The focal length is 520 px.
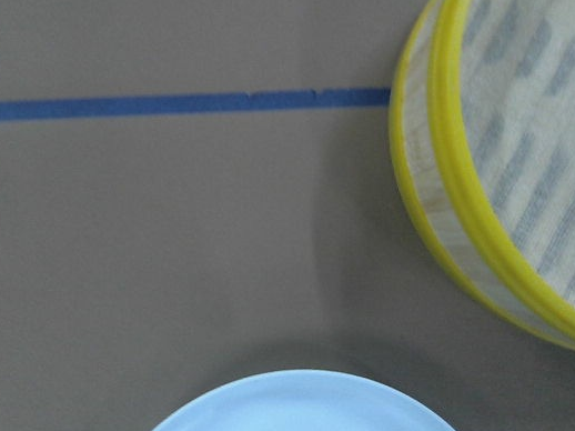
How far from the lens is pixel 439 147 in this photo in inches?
7.73

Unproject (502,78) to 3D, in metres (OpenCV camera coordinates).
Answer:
(0.094, -0.060, 0.230)

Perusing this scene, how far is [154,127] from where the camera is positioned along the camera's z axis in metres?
0.245

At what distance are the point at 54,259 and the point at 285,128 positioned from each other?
0.125m

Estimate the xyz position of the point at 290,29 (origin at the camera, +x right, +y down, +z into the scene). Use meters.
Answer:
(0.001, -0.090, 0.253)

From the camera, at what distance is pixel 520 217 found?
0.738 ft

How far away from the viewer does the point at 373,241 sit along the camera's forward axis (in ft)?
0.813

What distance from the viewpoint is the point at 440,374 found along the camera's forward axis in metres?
0.245

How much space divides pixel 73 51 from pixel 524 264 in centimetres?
21.8

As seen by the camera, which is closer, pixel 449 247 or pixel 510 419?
pixel 449 247

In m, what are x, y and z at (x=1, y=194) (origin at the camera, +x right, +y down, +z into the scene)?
(-0.134, -0.010, 0.237)

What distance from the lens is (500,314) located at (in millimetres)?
241

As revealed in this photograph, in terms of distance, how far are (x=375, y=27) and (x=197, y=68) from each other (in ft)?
0.293

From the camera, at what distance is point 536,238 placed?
0.225m

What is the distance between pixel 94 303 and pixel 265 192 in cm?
9.5

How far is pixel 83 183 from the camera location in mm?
240

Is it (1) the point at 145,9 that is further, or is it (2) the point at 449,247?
(1) the point at 145,9

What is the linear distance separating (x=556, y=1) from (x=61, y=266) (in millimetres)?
254

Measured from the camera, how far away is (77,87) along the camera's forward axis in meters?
0.244

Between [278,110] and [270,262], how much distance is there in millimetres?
73
